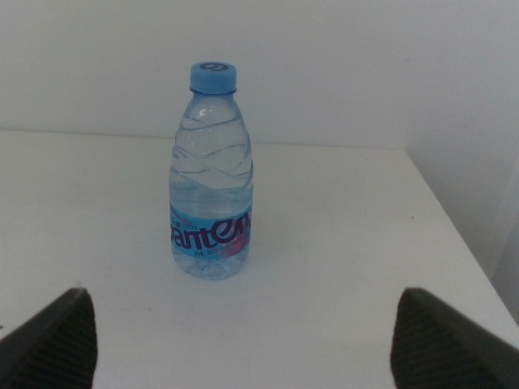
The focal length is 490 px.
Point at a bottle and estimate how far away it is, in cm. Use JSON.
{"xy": [211, 172], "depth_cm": 34.3}
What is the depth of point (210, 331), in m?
0.345
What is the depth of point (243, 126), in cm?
34.9
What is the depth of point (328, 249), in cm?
43.7
